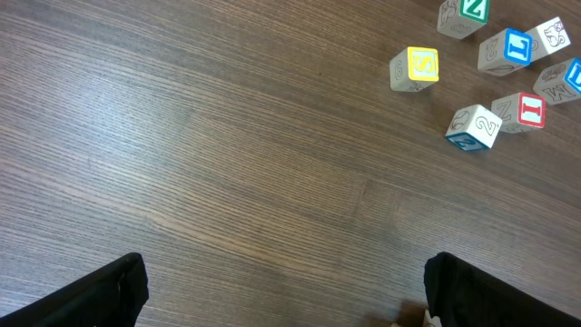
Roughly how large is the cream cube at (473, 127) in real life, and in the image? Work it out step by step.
True size ≈ 4.3 cm
Edges: (464, 150), (483, 107)
Size in pixels = √((483 - 464)² + (150 - 107)²) = 47 px
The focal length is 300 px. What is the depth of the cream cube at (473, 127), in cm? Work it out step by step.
Depth = focal length · true size / size in pixels = 300 · 4.3 / 47 = 27.4 cm
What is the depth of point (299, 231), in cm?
25.2
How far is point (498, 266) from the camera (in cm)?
28.7
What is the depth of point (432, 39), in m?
0.295
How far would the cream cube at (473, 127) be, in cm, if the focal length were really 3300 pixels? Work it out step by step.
Depth = focal length · true size / size in pixels = 3300 · 4.3 / 47 = 301.9 cm
